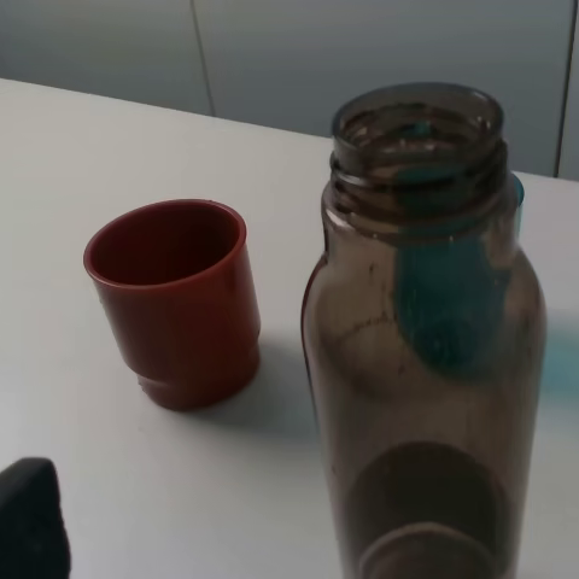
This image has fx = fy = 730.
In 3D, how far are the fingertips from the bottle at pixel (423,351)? 62 mm
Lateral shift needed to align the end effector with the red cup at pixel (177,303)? Left 63 mm
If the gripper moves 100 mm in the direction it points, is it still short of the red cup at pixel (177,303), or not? Yes
